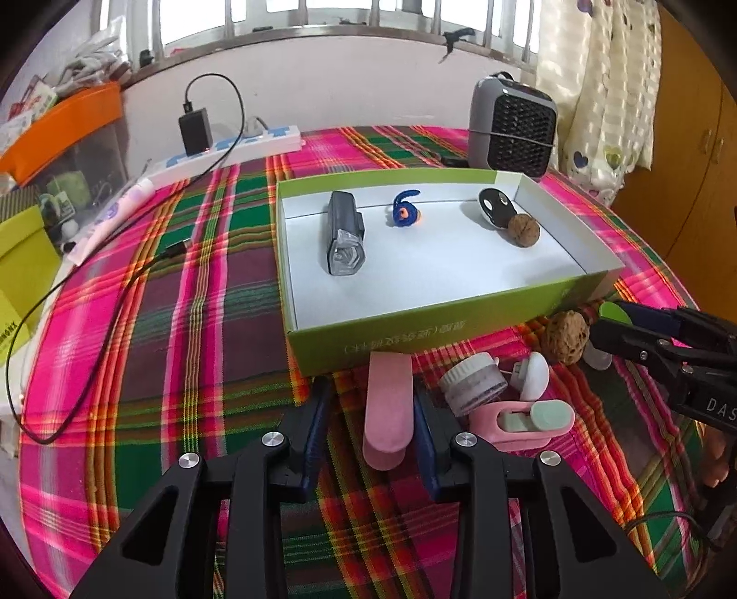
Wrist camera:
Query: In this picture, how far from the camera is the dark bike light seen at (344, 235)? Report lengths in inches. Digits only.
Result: 6.1
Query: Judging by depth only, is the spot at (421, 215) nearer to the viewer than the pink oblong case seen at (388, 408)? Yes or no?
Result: no
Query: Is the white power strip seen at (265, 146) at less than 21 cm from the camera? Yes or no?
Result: no
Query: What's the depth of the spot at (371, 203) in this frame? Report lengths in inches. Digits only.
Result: 8.8
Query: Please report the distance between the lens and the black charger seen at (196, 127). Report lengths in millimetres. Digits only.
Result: 271
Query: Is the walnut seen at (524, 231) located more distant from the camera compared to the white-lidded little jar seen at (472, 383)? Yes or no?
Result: yes
